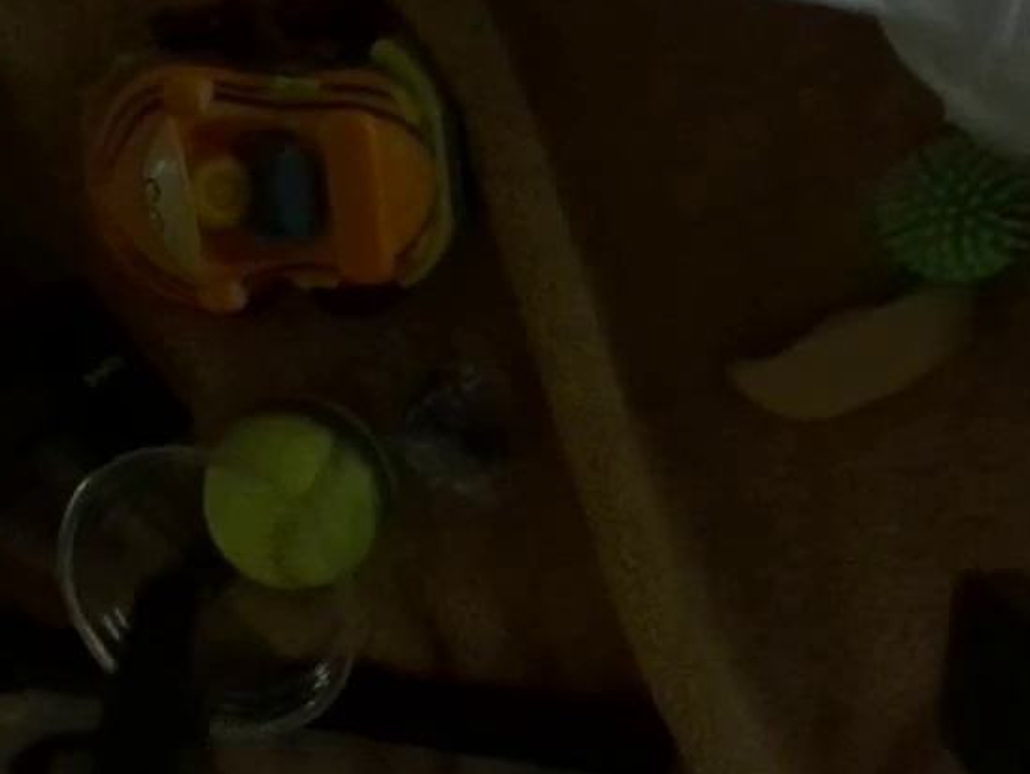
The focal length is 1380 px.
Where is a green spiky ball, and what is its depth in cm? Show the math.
Pixel: (966, 212)
Edge pixels: (936, 284), (990, 145)
Size in pixels = sqrt((990 - 936)**2 + (284 - 145)**2) = 149 px
Actual size ~ 3.6 cm
Depth = focal length * actual size / size in pixels = 1380 * 3.6 / 149 = 33.3 cm
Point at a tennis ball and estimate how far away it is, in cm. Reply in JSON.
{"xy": [295, 497], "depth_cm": 45.1}
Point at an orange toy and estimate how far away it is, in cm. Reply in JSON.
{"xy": [278, 187], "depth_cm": 39.8}
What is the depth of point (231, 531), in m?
0.46
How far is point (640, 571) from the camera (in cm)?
44.1
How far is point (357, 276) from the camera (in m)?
0.40
